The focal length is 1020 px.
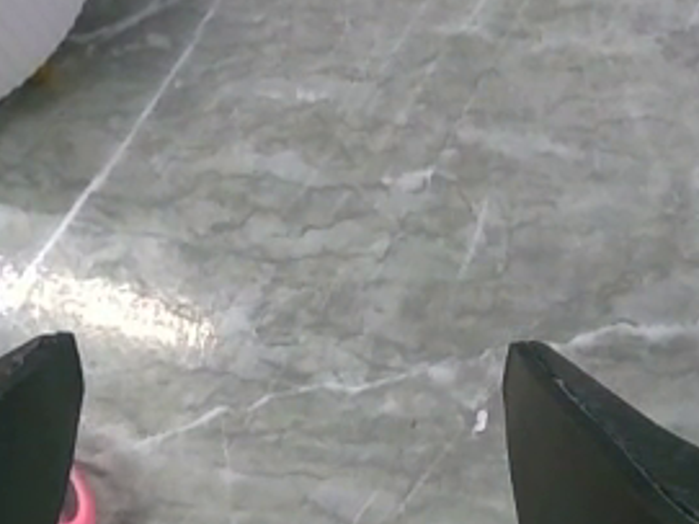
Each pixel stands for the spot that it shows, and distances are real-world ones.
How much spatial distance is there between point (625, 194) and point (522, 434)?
0.22 m

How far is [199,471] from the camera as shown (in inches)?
13.00

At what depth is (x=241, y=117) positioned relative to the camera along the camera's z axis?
1.167ft

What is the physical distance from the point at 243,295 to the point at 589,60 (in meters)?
0.14

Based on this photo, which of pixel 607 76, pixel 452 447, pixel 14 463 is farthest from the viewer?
pixel 607 76

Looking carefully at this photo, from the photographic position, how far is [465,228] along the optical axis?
13.50 inches

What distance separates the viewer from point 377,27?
0.36m

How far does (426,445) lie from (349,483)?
0.03m

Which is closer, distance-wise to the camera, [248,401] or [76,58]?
[248,401]

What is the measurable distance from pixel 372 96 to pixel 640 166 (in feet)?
0.31

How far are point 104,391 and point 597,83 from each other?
198mm

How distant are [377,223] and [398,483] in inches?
3.39

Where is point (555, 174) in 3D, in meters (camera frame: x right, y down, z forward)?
(0.070, -0.030, 0.346)

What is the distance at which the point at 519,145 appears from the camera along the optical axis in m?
0.35

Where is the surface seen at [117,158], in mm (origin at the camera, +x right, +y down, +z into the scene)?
(-82, -36, 355)

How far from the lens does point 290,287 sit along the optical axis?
1.121 ft

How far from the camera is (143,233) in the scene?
349mm

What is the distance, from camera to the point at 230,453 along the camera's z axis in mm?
331

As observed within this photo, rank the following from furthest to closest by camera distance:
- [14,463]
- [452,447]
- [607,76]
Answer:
1. [607,76]
2. [452,447]
3. [14,463]

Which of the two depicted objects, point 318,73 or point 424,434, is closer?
point 424,434

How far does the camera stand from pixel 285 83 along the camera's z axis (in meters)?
0.36

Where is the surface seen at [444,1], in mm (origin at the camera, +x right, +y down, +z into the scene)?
(34, -93, 361)
